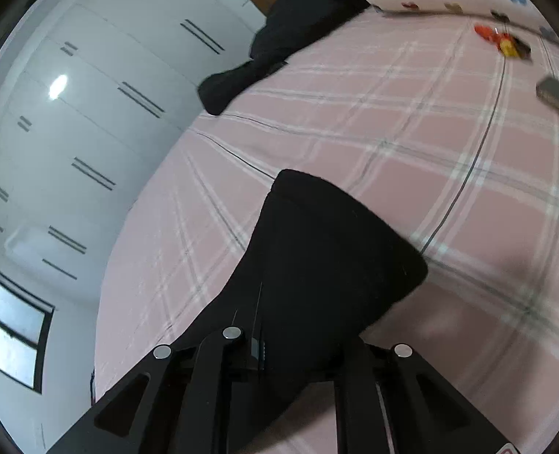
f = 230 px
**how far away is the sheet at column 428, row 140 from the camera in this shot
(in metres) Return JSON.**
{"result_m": 0.162}

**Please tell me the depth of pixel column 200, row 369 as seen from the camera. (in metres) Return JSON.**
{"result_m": 0.059}

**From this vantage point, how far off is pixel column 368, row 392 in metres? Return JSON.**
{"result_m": 0.049}

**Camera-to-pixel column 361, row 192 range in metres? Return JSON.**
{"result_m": 0.185}

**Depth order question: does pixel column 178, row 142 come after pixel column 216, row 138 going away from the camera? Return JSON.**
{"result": true}

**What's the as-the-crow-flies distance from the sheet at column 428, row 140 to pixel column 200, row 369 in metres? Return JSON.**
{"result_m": 0.226}

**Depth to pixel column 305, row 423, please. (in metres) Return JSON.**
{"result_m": 0.117}

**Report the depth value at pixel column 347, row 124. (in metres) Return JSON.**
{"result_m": 0.243}

